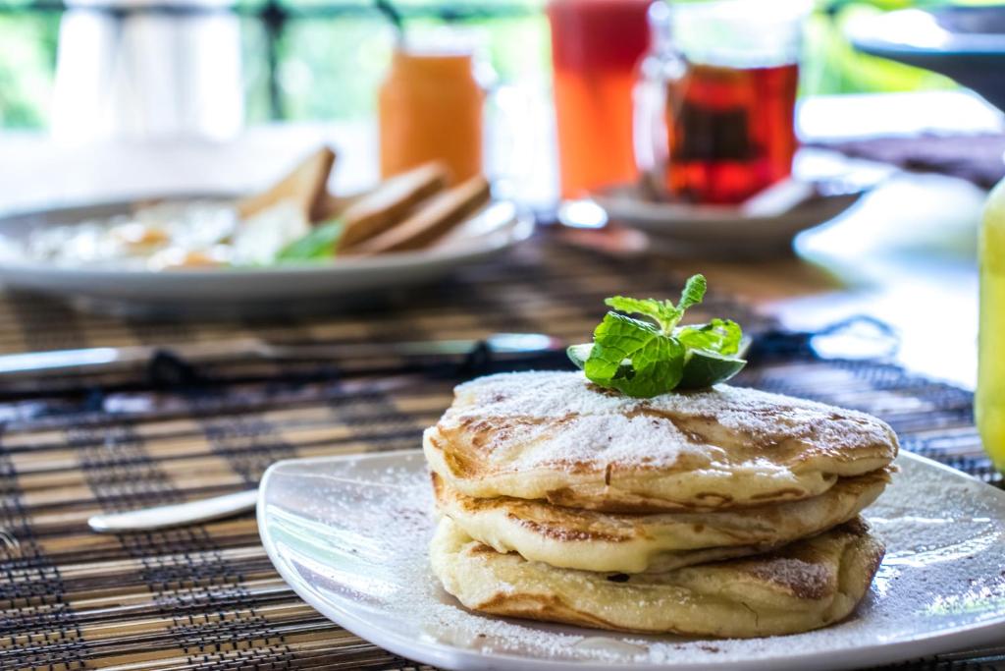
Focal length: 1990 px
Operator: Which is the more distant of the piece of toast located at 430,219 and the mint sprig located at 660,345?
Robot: piece of toast
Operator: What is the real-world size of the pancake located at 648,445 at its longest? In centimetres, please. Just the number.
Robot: 12.6
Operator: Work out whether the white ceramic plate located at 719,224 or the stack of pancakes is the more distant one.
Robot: white ceramic plate
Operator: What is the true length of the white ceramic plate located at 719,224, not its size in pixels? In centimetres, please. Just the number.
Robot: 12.3
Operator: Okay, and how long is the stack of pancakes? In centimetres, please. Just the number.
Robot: 11.4
